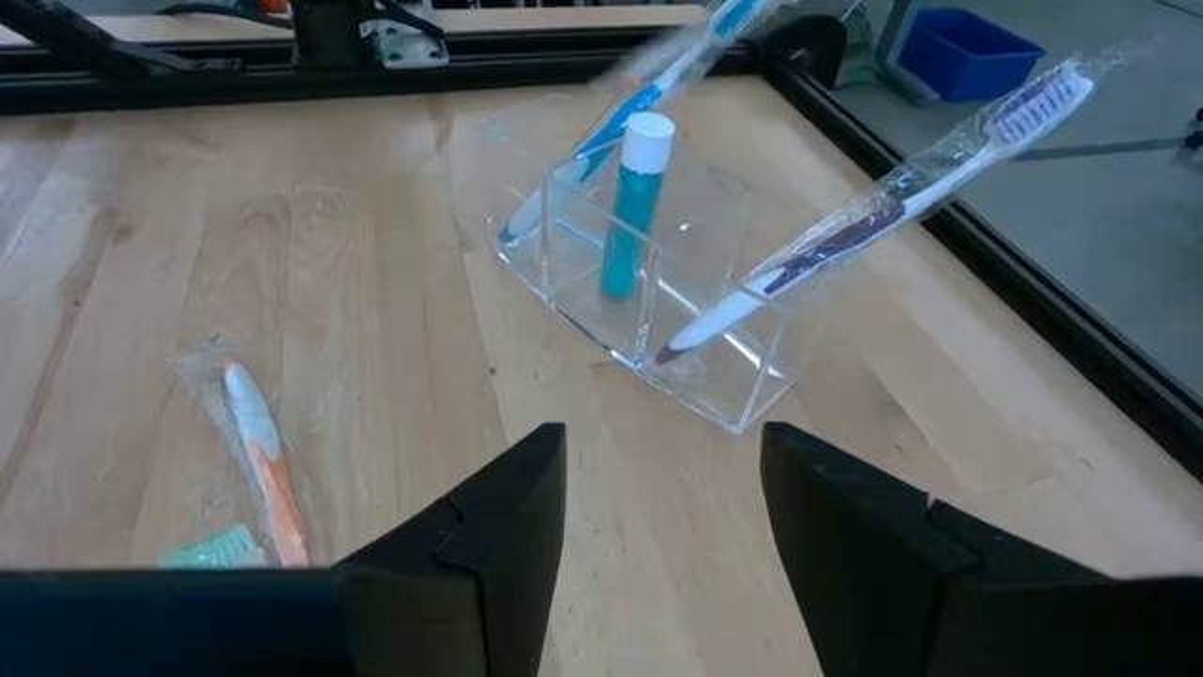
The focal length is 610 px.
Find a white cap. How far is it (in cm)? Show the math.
Position in the image: (649, 132)
Endpoints: (641, 172), (653, 114)
Size in the image = √((653 - 641)² + (172 - 114)²) = 59 px
Physical size ≈ 2.7 cm
Distance = focal length × physical size / size in the image = 610 × 2.7 / 59 = 27.9 cm
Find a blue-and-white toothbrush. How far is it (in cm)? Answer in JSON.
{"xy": [1055, 110], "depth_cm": 15.8}
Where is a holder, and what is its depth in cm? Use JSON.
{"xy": [703, 245], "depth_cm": 37.2}
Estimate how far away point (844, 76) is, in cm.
266.7
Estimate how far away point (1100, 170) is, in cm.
232.2
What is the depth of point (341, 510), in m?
0.235
